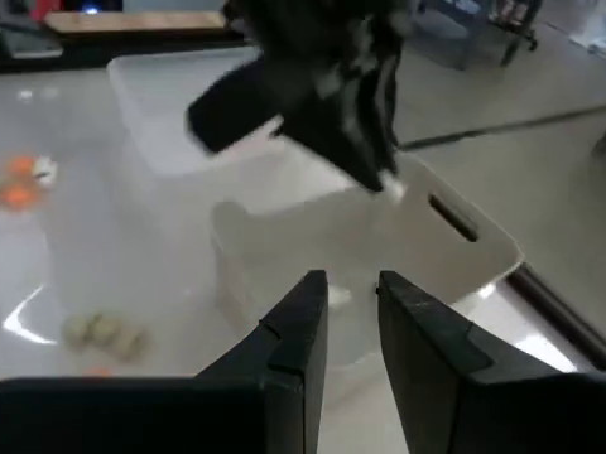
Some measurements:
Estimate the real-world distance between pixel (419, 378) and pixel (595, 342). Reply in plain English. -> Roughly 33.7 cm.
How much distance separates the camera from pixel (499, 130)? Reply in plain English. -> Depth: 241.3 cm.
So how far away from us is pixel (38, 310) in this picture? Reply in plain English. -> I'd estimate 28.3 cm.
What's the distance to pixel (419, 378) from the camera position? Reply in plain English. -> Maybe 7.6 cm.
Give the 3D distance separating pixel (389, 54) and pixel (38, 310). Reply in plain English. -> About 29.1 cm, straight-line.
